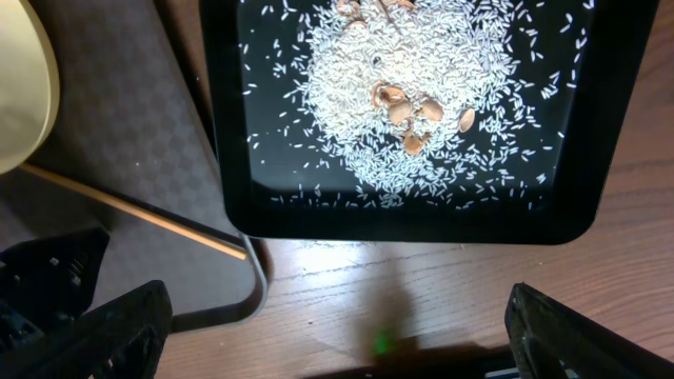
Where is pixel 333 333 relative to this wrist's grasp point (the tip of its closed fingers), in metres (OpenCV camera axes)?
(0.000, 0.113, 0.251)

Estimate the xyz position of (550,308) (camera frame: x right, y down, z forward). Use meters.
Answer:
(0.048, 0.027, 0.075)

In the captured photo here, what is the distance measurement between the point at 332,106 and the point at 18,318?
0.26 metres

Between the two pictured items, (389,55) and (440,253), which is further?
(440,253)

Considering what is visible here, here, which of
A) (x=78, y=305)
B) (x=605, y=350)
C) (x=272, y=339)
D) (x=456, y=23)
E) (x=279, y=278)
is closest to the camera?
(x=605, y=350)

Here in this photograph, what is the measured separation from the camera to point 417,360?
13.80 inches

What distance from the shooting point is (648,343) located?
327 mm

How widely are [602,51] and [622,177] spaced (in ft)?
0.35

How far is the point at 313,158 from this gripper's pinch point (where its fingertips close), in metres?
0.19

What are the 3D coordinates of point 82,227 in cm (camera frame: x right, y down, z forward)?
(-23.7, 3.8, 31.9)

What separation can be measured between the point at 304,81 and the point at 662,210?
309 millimetres

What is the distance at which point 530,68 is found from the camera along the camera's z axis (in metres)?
0.24

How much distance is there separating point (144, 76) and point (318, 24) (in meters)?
0.14

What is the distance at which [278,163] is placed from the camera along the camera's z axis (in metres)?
0.28

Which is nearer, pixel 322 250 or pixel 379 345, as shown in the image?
pixel 322 250

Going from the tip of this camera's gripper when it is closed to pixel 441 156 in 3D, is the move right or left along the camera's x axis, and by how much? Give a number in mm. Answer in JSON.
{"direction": "right", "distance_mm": 86}

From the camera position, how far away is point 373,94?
256 mm

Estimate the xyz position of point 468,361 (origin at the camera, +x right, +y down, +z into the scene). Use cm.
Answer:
(13.5, 17.5, 34.1)

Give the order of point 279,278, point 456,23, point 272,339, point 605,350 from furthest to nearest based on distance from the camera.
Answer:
point 272,339
point 279,278
point 456,23
point 605,350

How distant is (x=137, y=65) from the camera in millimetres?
263

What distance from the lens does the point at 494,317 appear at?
0.33m

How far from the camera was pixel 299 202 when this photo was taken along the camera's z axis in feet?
0.97

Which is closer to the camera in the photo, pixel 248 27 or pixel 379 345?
pixel 248 27

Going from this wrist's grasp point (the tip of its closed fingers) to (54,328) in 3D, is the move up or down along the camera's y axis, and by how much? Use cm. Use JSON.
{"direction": "down", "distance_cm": 6.4}

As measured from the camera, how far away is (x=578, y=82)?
0.24 meters

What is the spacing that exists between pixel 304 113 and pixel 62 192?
23.5 cm

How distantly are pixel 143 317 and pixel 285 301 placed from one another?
26.4 centimetres
